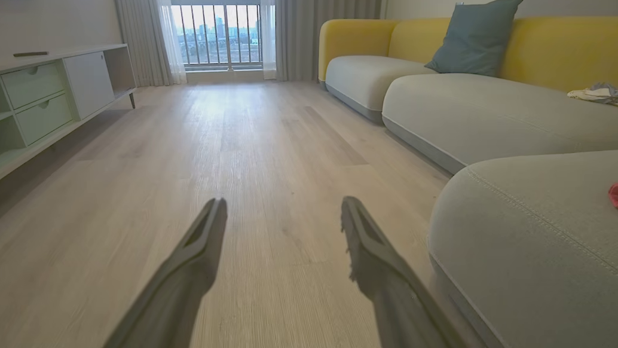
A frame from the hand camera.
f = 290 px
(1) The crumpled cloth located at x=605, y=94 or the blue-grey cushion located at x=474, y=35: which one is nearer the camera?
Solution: the crumpled cloth
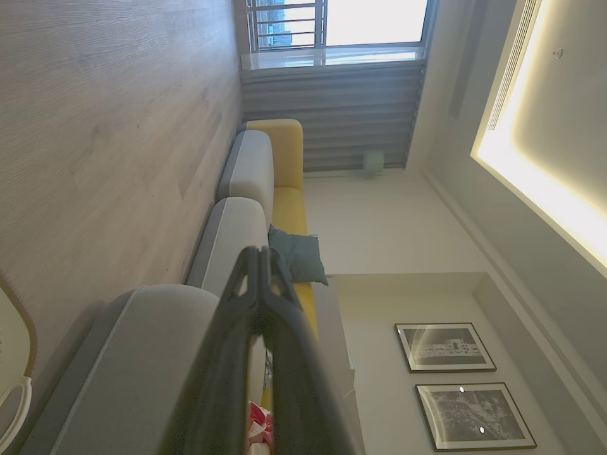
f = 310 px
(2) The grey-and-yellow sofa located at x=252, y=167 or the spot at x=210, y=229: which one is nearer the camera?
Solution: the spot at x=210, y=229
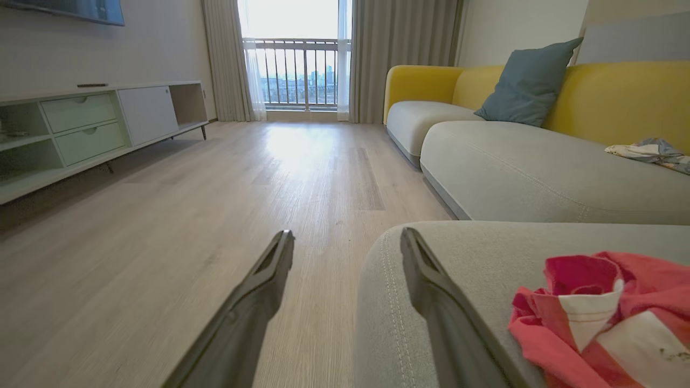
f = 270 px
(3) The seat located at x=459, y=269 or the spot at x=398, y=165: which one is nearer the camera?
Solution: the seat located at x=459, y=269
